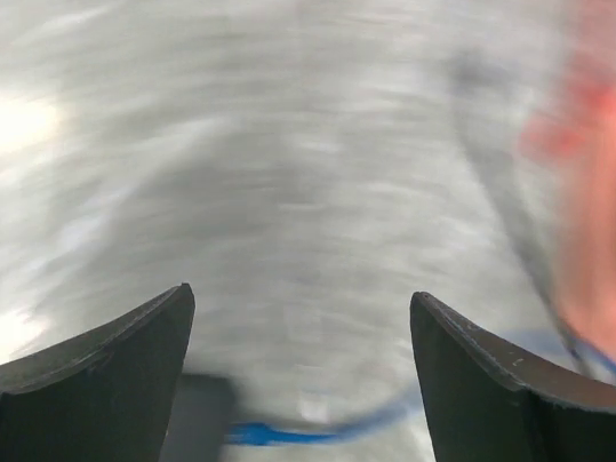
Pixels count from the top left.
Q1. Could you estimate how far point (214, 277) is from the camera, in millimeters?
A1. 266 mm

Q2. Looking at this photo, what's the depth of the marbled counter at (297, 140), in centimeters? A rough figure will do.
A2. 28 cm

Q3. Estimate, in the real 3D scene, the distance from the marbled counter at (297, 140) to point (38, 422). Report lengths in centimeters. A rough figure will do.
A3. 23 cm

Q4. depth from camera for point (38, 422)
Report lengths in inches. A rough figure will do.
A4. 3 in

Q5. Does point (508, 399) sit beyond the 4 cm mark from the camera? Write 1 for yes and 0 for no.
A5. 1

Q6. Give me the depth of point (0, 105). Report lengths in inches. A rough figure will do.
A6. 8 in

